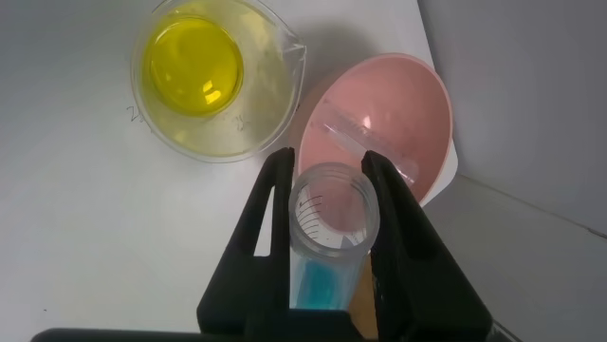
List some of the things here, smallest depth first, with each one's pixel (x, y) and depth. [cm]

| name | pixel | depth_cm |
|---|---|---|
| glass beaker | [265, 103] | 26.5 |
| pink bowl | [398, 99] | 27.7 |

